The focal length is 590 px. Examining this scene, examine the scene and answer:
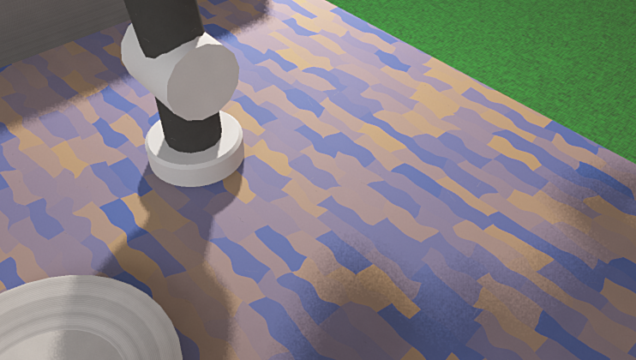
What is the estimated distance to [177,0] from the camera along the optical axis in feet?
1.831

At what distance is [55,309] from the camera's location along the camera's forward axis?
0.558 metres

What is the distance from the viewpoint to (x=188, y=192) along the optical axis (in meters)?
0.688

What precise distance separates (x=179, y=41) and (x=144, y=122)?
226 millimetres

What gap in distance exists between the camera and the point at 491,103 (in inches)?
32.00

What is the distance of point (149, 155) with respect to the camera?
688 millimetres

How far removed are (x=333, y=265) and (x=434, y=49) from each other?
1.808 metres

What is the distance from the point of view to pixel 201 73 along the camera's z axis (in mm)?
606

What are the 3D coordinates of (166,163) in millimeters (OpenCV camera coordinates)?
(-171, -19, 674)

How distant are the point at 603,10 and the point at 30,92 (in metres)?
2.391

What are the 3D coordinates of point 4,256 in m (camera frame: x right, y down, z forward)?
(-0.325, 0.080, 0.621)

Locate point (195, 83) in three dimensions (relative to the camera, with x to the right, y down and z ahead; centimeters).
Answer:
(-12.5, -9.8, 60.7)

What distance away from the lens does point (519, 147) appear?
74.5 centimetres

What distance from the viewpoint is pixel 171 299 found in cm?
58.2

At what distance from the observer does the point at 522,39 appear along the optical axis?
2.318 metres

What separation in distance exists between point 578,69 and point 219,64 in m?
1.905

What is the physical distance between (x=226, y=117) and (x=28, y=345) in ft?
1.091
